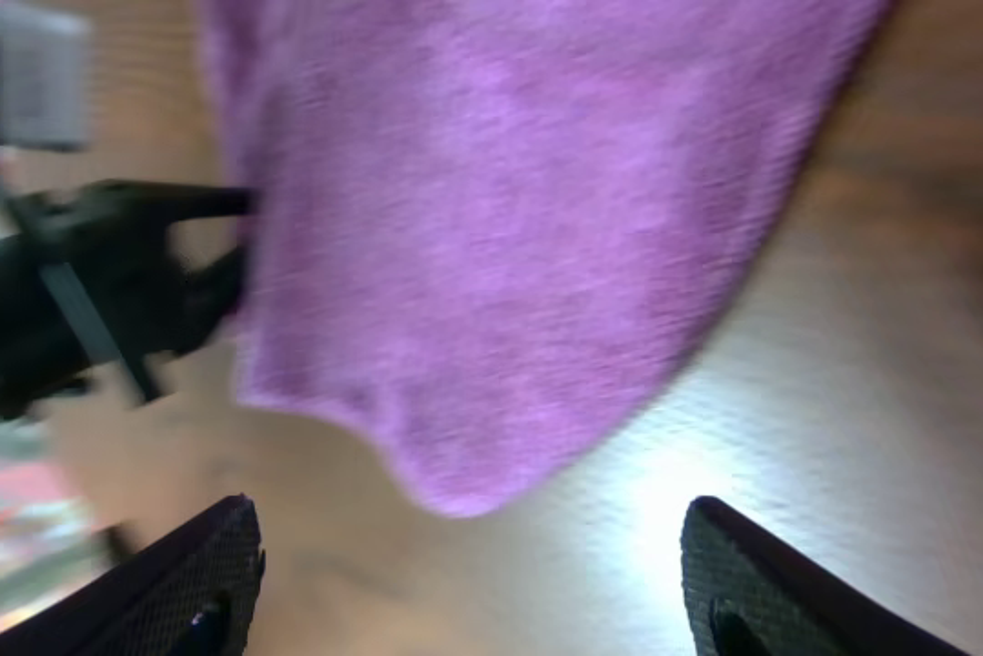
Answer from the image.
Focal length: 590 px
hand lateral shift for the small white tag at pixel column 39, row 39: left: 5.1 in
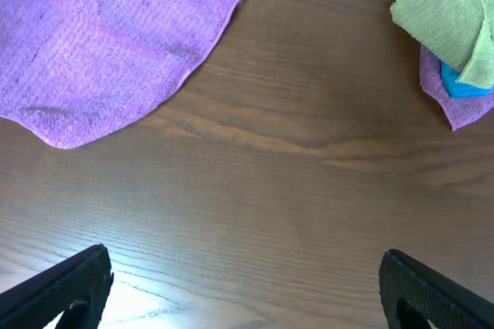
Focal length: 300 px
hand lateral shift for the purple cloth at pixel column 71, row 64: left: 7.7 in
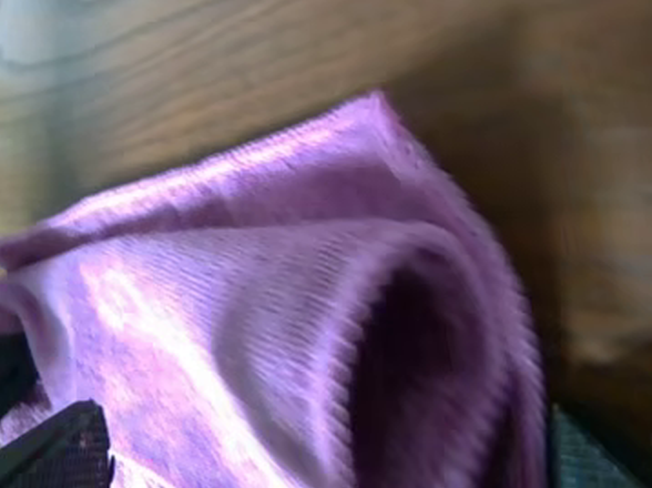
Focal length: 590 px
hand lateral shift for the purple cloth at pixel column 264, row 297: left: 0.4 in
